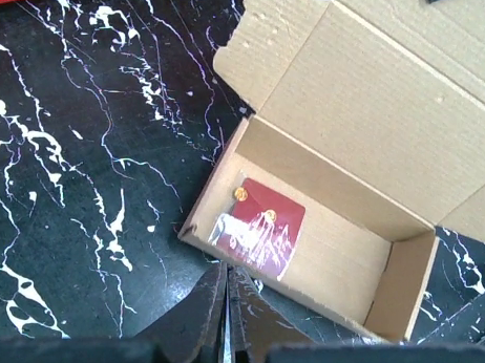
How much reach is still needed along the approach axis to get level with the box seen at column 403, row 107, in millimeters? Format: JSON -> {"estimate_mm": 153}
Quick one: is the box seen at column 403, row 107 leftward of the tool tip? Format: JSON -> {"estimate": false}
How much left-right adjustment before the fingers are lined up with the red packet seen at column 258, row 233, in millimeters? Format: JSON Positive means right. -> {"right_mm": 23}
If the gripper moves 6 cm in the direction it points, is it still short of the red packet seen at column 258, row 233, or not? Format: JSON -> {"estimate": true}
